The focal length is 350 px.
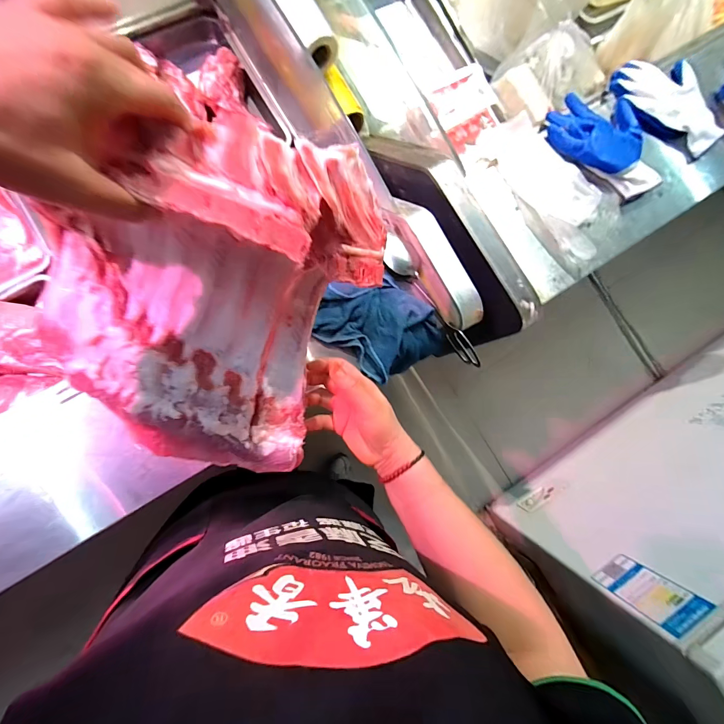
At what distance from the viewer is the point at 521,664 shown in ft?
0.981

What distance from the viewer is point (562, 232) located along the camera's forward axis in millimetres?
555

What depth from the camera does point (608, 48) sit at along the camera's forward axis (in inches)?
32.09

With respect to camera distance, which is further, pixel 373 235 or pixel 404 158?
pixel 404 158

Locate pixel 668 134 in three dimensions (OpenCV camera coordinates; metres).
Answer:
(0.514, -0.381, 0.585)

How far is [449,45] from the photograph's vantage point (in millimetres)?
833

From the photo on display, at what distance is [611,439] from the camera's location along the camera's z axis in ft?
4.003

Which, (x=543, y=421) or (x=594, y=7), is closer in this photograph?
(x=594, y=7)

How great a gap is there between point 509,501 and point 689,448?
1.788ft

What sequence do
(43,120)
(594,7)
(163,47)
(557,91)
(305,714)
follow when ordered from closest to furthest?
1. (305,714)
2. (43,120)
3. (557,91)
4. (163,47)
5. (594,7)

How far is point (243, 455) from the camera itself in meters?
0.370

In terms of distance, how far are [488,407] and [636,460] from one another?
0.491m

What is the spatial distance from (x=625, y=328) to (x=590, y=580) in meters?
1.039

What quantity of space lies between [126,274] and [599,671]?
1.503 metres

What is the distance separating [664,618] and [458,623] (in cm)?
74.4

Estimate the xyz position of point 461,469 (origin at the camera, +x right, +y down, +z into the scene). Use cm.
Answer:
(38.1, 41.3, 134.2)

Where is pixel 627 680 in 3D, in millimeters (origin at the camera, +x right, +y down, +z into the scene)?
(682, 817, 897)

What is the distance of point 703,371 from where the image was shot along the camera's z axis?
125.3 centimetres

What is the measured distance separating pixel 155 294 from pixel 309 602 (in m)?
0.292

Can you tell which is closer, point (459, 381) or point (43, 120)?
point (43, 120)

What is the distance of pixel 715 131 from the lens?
0.577 m

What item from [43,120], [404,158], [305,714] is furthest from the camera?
[404,158]

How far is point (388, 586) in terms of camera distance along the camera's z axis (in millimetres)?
236
